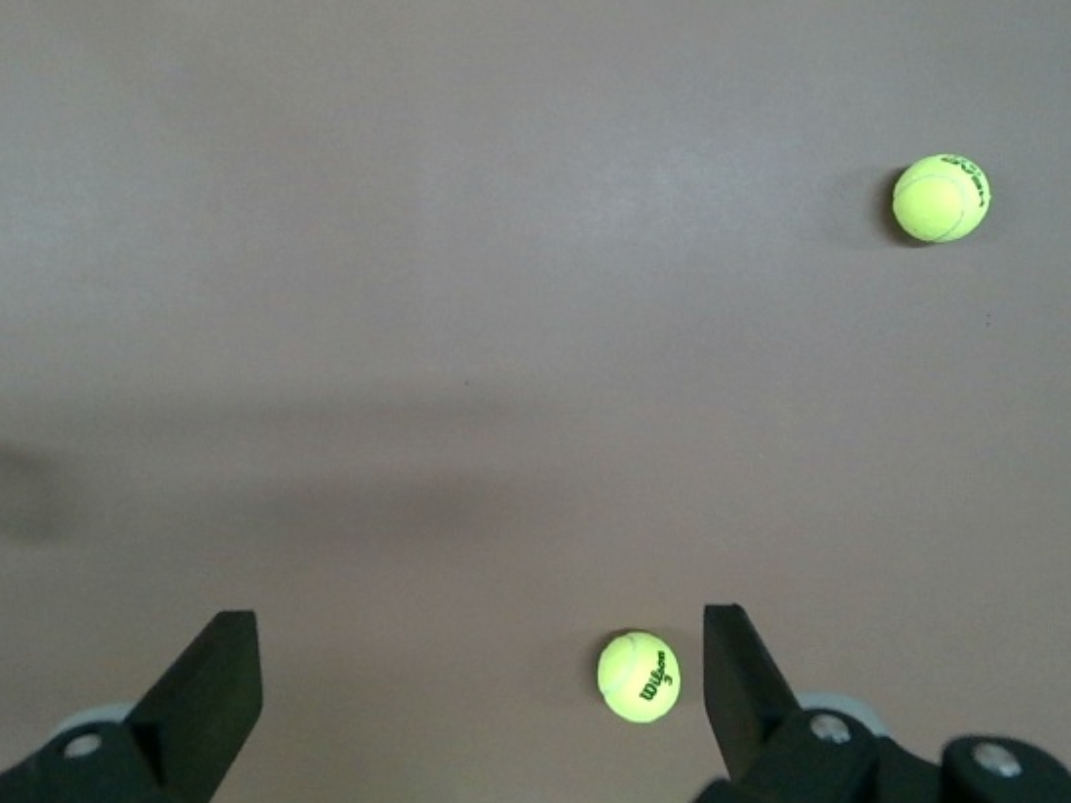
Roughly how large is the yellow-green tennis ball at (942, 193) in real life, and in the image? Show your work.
Real size: about 6.4 cm
Edge pixels: (942, 155), (942, 241)
Size in the image = 241 - 155 = 86 px
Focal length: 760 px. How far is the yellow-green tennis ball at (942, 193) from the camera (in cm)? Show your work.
Distance = focal length * real size / size in the image = 760 * 6.4 / 86 = 56.6 cm
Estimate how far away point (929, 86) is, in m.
0.605
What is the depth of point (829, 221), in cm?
61.8
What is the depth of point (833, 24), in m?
0.603
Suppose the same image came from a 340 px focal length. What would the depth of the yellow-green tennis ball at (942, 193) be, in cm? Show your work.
Distance = focal length * real size / size in the image = 340 * 6.4 / 86 = 25.3 cm
